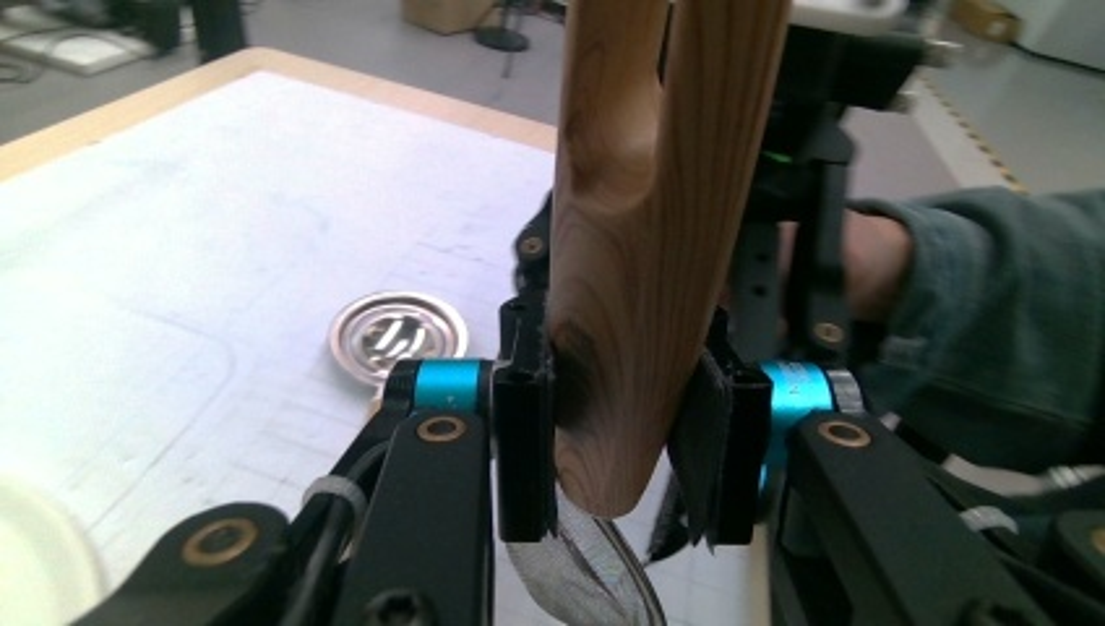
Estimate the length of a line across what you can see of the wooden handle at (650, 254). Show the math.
Physical span ≈ 2.3 cm
Edge pixels: (552, 247), (729, 261)
Span in the image = √((729 - 552)² + (261 - 247)²) = 178 px
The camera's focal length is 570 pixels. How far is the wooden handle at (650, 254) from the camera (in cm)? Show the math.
Distance = focal length · physical span / span in the image = 570 · 2.3 / 178 = 7.4 cm
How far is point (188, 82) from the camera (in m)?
0.562
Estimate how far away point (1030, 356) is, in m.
0.247
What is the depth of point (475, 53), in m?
2.609
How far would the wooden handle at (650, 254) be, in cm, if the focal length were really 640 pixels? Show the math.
Distance = focal length · physical span / span in the image = 640 · 2.3 / 178 = 8.3 cm
